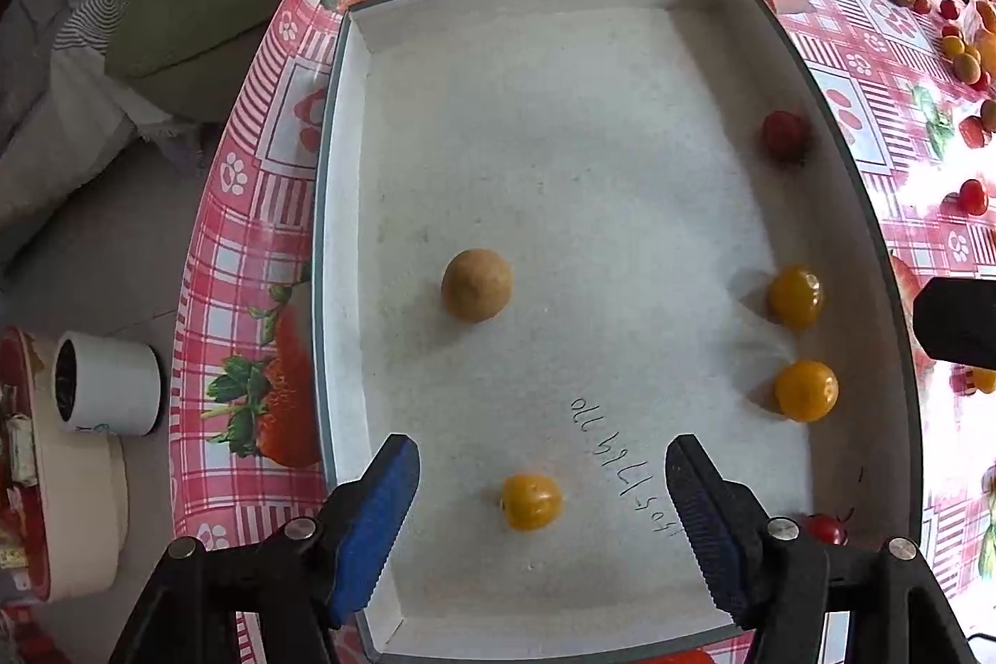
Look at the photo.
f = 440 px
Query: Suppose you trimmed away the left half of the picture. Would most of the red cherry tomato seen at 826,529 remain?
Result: Yes.
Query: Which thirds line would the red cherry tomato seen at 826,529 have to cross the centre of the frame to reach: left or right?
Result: Left.
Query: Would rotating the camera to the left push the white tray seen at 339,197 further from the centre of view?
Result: No.
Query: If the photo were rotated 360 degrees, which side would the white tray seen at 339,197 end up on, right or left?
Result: Left.
